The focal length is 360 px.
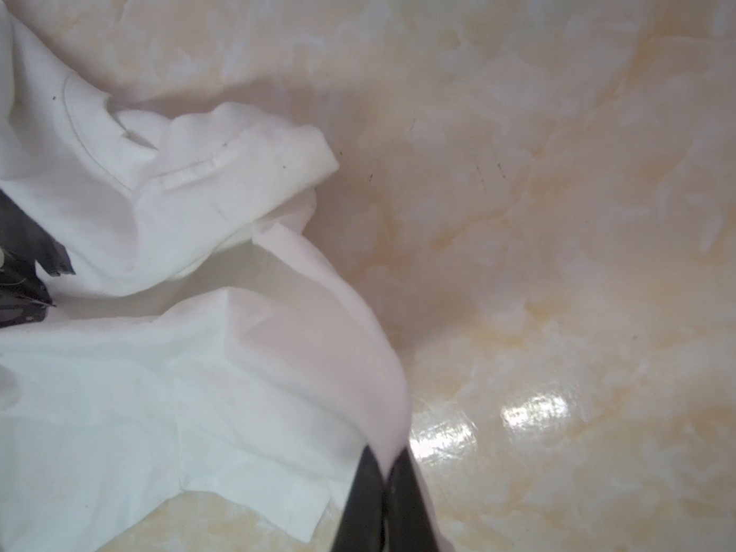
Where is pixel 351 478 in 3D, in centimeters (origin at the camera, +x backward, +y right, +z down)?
(-15.8, -0.7, 8.2)

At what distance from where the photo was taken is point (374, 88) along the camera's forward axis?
183mm

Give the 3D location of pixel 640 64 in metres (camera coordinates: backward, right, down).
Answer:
(-0.159, 0.128, -0.094)

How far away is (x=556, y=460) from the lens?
17.6 cm

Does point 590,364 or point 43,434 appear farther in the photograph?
point 43,434

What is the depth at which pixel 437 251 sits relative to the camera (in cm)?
18.1

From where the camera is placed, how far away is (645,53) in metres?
0.16

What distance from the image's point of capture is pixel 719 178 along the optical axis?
15.5 cm

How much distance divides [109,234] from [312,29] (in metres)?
0.14

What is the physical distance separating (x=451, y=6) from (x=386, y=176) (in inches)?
3.38

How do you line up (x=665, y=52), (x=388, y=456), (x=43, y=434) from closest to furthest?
(x=388, y=456), (x=665, y=52), (x=43, y=434)

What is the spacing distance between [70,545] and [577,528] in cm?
30.0

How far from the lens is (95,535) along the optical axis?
0.23 meters

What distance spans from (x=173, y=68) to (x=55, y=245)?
112mm

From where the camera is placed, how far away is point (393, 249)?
0.609 feet

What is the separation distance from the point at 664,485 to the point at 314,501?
176 millimetres

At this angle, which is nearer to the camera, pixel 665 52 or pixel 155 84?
pixel 665 52

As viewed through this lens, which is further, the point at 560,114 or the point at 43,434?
the point at 43,434

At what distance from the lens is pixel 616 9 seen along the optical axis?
0.522ft

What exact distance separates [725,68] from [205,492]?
336mm

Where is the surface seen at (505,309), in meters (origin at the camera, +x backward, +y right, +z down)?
(-0.177, 0.069, 0.015)

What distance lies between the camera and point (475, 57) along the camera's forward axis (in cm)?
17.2

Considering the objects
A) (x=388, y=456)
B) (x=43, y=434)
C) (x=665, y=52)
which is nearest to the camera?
(x=388, y=456)
